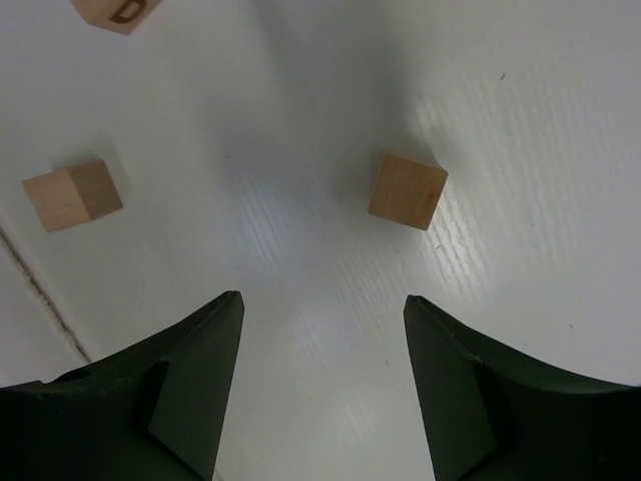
can you tell me if the block located at (72, 195) is down or up from the wooden cube located at (118, 15) in the picture? -> down
which way should the gripper go, right or left, to line up with the wooden cube located at (118, 15)? -> left
left or right: which way should the block located at (72, 195) move to be centred horizontally in the shot? -> right
